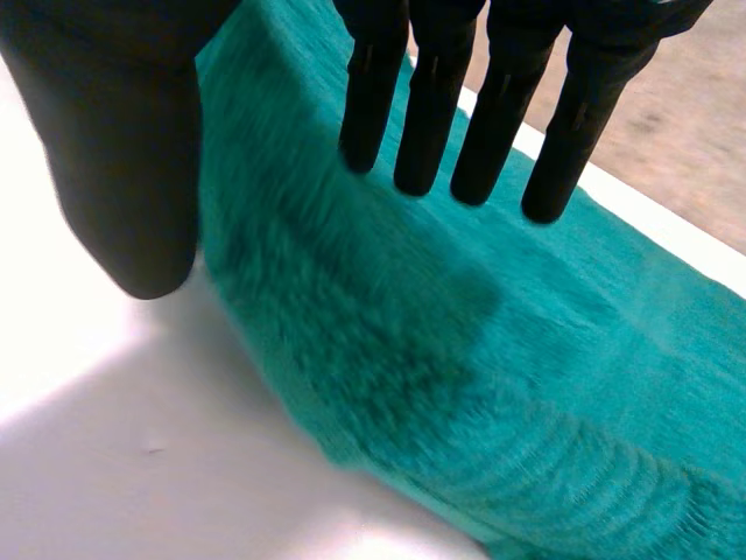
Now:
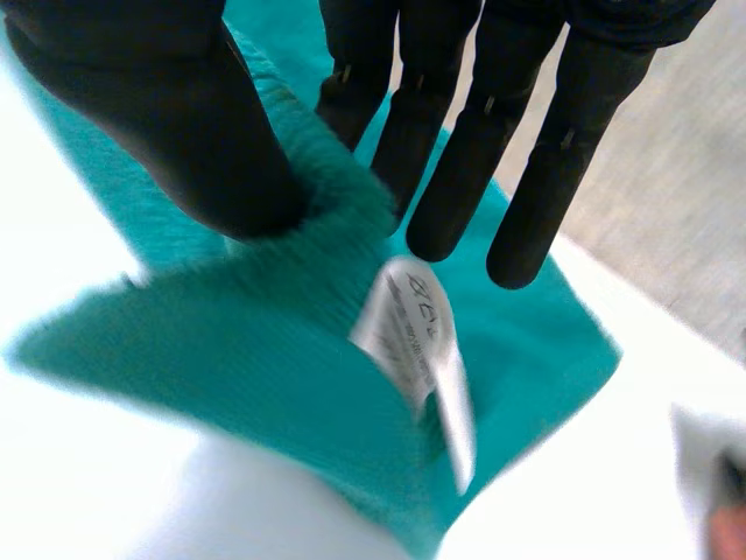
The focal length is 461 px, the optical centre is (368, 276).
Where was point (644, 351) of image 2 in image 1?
out of view
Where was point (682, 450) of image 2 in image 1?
out of view
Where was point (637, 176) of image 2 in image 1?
[726, 141]
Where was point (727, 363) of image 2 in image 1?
out of view
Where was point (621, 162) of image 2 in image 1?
[711, 129]
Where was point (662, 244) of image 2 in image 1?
out of view
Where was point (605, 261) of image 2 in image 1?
[693, 220]
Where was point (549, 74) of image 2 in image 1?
hidden
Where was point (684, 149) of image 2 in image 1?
out of view
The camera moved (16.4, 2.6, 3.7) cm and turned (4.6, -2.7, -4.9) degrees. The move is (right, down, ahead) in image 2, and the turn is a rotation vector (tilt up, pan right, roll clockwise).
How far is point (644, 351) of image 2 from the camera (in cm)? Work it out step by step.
Match in image 1: out of view, so can't triangulate
Estimated depth ≈ 35.1 cm
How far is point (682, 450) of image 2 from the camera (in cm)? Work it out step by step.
Match in image 1: out of view, so can't triangulate
Estimated depth ≈ 25.7 cm
